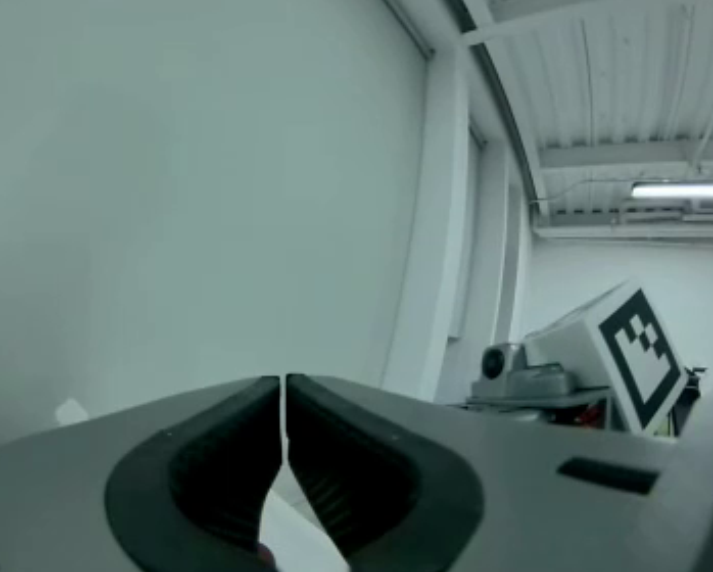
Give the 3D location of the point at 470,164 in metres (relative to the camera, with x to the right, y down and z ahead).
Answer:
(0.797, -0.790, 1.980)

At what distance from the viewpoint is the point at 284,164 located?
2.240 feet

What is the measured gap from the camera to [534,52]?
1.517 m

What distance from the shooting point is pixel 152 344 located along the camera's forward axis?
0.481m

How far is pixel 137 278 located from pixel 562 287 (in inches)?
173.79

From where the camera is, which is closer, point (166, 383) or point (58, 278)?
point (58, 278)

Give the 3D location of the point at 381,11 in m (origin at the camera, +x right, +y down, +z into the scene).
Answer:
(0.162, -1.116, 0.992)

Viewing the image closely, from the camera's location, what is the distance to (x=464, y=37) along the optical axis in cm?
131.2

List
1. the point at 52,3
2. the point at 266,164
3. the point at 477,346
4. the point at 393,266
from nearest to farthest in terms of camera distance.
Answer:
the point at 52,3
the point at 266,164
the point at 393,266
the point at 477,346

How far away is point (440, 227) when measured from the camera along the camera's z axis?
1.214 metres

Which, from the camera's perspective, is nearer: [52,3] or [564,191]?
[52,3]

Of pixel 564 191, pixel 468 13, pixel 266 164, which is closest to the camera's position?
pixel 266 164

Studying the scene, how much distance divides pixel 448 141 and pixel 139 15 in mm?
1214

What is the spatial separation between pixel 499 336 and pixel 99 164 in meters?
2.804

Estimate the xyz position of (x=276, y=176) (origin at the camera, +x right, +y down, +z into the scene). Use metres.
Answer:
(-0.181, -0.255, 0.668)

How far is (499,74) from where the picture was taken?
1559 mm

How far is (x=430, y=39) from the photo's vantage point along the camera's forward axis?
1.271 meters

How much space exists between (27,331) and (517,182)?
3.282 metres

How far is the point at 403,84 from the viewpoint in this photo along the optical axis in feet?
3.749

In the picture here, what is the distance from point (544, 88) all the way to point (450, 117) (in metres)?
1.226

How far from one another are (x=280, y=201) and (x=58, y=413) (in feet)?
1.952

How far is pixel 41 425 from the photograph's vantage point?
327mm

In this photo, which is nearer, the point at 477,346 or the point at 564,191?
the point at 477,346
